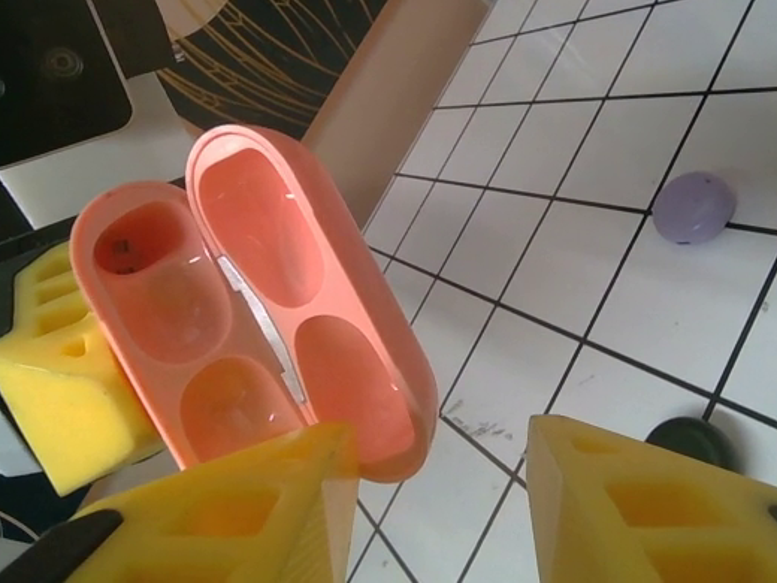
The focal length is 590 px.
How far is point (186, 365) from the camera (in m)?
0.095
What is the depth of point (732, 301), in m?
0.332
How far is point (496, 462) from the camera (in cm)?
40.4
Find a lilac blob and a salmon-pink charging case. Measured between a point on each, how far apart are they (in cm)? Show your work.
Lilac blob: at (692, 210), depth: about 35.9 cm
Salmon-pink charging case: at (238, 292), depth: about 10.2 cm
Difference in the image plane: about 19.6 cm
Depth difference = 35.9 - 10.2 = 25.7 cm
Total distance = sqrt(difference in the image plane^2 + depth difference^2) = sqrt(19.6^2 + 25.7^2) = 32.3 cm
